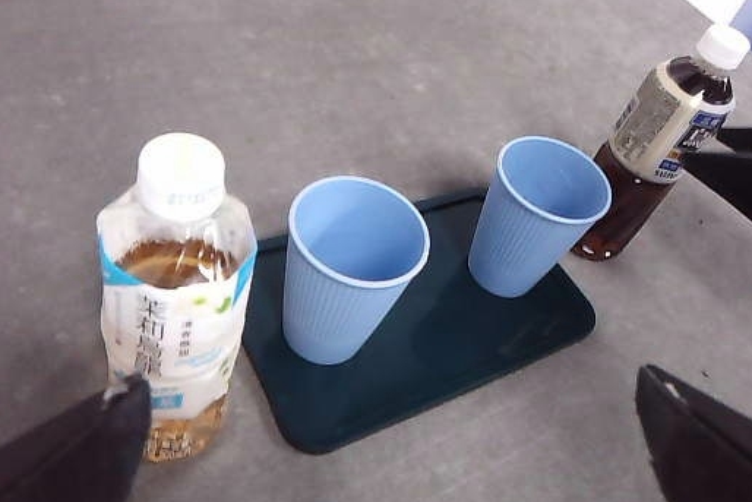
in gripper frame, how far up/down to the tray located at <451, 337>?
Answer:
down: 6.9 inches
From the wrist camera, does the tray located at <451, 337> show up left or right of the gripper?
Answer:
right
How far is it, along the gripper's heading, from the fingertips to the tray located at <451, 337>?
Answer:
12.9 inches
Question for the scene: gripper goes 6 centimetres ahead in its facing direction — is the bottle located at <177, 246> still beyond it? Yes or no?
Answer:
yes
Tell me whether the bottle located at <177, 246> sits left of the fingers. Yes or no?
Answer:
yes
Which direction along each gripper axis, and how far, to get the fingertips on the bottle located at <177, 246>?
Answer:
left: 3.4 inches, down: 1.0 inches and forward: 5.3 inches
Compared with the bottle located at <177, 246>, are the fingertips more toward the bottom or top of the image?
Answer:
bottom
